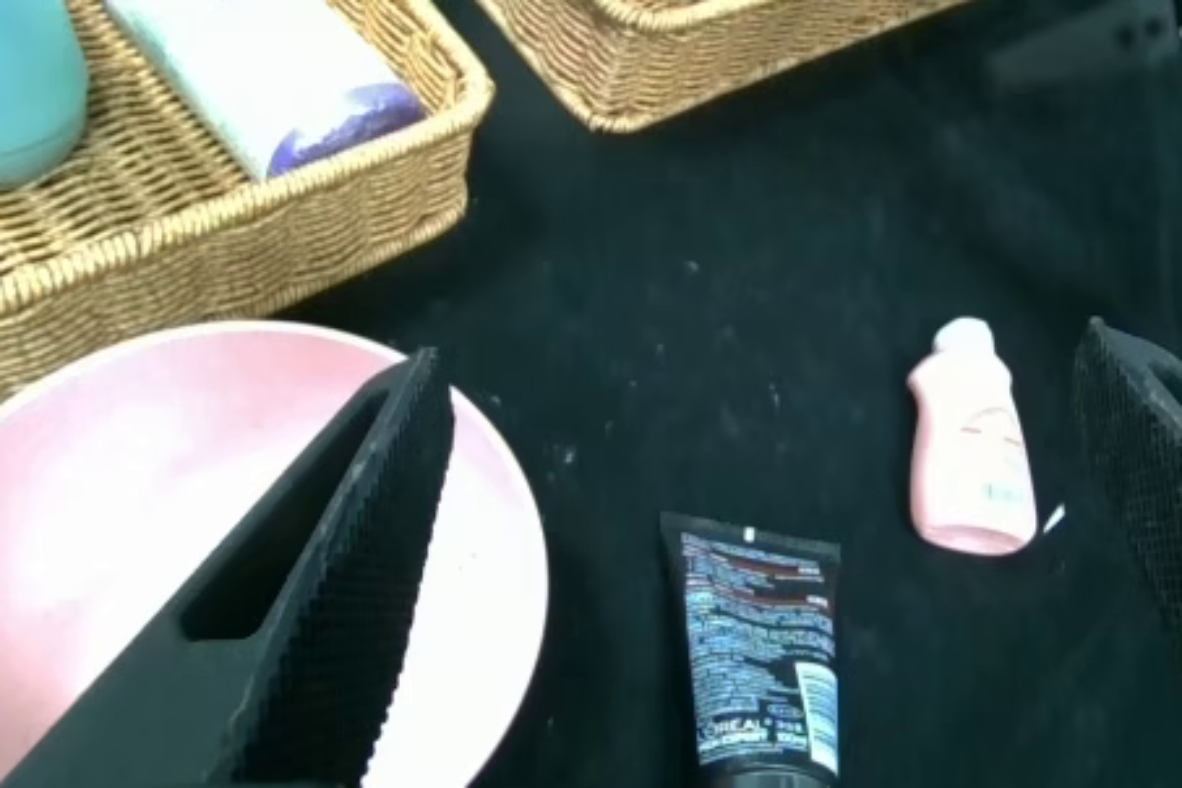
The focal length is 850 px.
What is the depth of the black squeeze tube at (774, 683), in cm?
30.1
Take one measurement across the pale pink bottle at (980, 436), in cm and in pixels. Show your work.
Real size ≈ 4.8 cm
Edges: (918, 438), (1022, 436)
Size in the image = √((1022 − 918)² + (438 − 436)²) = 104 px
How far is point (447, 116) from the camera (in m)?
0.299
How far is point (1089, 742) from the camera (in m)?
0.341
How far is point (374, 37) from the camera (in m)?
0.334
